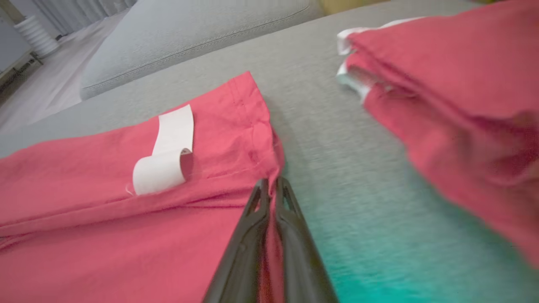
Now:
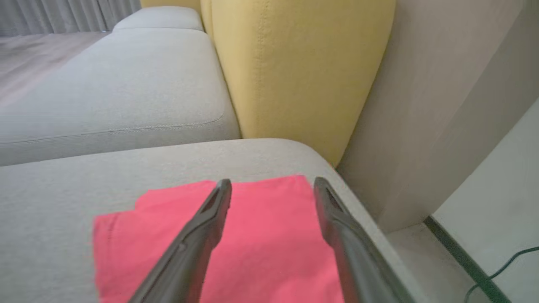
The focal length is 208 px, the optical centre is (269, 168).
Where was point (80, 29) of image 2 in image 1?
[127, 4]
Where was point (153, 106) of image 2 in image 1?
[228, 9]
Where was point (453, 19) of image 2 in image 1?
out of view
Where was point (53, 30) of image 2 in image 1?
[106, 13]
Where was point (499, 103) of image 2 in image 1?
out of view
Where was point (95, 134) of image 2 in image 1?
[179, 53]
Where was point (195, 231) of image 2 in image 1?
on the gripper
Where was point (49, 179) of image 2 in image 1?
[153, 79]
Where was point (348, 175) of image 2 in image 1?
hidden
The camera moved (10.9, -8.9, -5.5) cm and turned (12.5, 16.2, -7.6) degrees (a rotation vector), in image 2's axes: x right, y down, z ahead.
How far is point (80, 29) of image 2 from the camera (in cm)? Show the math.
In image 1: (127, 4)
Lens distortion: too large to triangulate
Depth ~ 251.5 cm
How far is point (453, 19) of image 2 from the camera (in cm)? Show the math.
In image 1: out of view, so can't triangulate
Depth ~ 32.8 cm
